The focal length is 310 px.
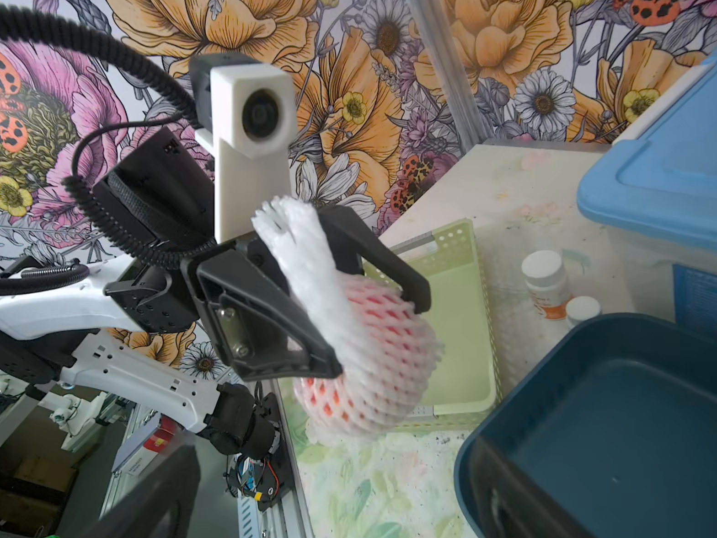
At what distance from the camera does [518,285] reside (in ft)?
1.57

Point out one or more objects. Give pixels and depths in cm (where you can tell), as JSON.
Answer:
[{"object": "net", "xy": [299, 261]}, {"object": "netted apple", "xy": [379, 367], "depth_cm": 12.2}]

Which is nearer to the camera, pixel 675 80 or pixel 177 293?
pixel 177 293

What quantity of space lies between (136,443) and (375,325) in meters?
0.88

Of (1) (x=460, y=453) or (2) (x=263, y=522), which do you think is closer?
(1) (x=460, y=453)

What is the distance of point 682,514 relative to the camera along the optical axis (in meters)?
0.26

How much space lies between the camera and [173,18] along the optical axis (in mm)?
524

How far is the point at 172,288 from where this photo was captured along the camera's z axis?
0.24 m

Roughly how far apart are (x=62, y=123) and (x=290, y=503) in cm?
70.3

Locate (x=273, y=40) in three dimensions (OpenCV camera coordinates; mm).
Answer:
(-165, -405, 594)

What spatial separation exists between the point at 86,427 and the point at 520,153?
1517 millimetres

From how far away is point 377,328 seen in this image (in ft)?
0.42

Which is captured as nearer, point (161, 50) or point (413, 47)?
point (161, 50)

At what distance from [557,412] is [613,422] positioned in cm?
4.5

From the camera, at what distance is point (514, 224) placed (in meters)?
0.56

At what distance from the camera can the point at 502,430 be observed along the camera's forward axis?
1.048 ft

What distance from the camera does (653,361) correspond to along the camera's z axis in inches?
12.84

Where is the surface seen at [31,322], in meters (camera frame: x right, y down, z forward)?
(-0.358, 0.054, 0.306)
